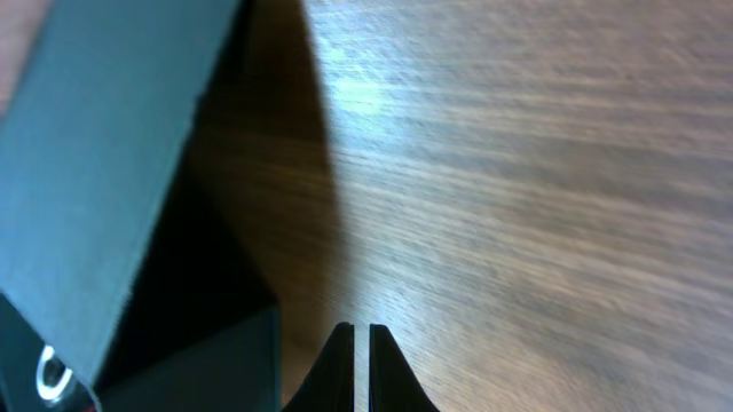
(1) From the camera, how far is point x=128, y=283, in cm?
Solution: around 12.0 centimetres
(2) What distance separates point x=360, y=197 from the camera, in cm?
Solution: around 14.0 centimetres
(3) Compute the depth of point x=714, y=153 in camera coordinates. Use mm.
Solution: around 82 millimetres
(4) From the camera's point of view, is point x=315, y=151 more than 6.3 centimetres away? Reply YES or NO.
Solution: YES
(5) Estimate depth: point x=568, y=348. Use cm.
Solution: around 10.8 centimetres
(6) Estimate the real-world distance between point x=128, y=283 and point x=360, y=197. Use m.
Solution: around 0.083 metres
